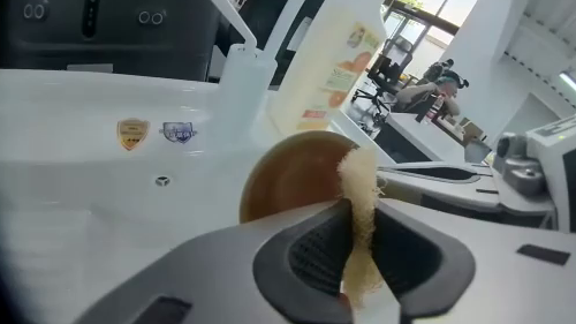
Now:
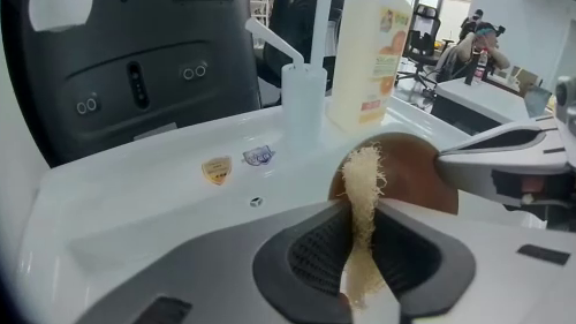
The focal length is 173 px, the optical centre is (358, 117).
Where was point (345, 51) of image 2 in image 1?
[305, 51]
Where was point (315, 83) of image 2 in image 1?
[260, 73]
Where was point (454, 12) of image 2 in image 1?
[427, 53]
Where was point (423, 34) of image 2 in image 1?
[393, 63]
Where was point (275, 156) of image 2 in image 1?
[196, 137]
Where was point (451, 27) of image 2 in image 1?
[420, 65]
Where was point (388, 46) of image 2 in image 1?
[350, 62]
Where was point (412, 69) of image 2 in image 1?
[373, 92]
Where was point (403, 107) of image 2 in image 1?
[348, 125]
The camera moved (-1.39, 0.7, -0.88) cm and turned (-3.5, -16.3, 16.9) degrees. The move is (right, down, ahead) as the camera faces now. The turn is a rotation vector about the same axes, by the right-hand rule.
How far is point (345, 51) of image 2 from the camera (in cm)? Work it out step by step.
In image 1: (305, 51)
Lens distortion: small
With the camera's turn undone = (305, 51) rotated by (3.5, 16.3, -16.9) degrees = (337, 54)
Parallax in x = 337 - 345 = -8 px, too small to triangulate
Depth by eye: about 24.5 cm
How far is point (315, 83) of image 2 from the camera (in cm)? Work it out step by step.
In image 1: (260, 73)
Lens distortion: too large to triangulate
Depth by eye: about 20.5 cm
